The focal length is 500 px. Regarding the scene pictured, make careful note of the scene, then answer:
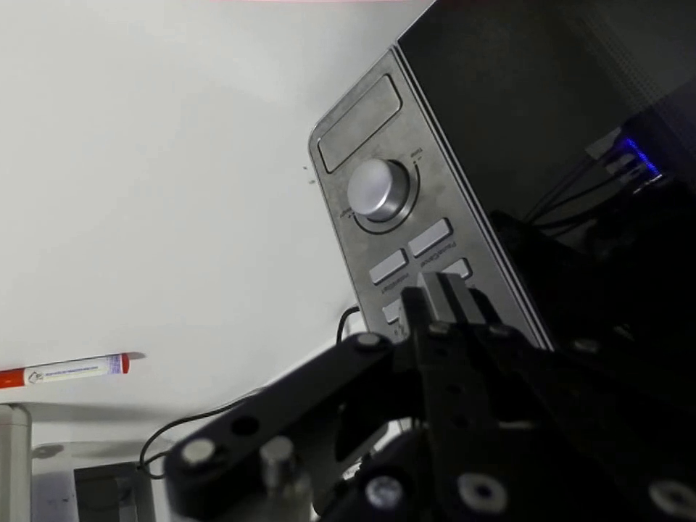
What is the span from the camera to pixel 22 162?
281 mm

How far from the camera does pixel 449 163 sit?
233 millimetres

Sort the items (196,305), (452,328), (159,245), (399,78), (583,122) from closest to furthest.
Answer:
(452,328) < (583,122) < (399,78) < (159,245) < (196,305)

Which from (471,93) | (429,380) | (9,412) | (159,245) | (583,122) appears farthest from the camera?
(9,412)

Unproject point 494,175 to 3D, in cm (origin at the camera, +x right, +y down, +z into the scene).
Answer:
(6.3, -3.7, 21.8)

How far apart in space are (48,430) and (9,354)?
274mm

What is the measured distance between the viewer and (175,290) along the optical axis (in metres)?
0.455

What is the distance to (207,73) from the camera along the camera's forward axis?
26.7cm

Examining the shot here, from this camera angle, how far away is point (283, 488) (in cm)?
8.9

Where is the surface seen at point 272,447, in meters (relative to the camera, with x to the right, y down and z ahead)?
(-0.014, 0.033, 0.088)

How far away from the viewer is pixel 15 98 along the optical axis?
0.247 metres

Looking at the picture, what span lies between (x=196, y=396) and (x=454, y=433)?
70.9 centimetres

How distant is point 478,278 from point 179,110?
192 millimetres

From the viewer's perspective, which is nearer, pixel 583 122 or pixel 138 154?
pixel 583 122

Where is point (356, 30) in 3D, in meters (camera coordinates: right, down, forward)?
(0.005, -0.127, 0.272)

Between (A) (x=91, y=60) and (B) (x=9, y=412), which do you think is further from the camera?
(B) (x=9, y=412)

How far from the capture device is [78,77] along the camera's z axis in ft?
0.809

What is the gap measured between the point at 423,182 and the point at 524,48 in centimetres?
7.1

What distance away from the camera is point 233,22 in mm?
247

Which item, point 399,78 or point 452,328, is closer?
point 452,328

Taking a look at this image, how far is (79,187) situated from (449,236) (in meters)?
0.236

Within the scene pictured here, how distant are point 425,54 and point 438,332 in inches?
6.98

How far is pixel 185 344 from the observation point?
56.5 centimetres
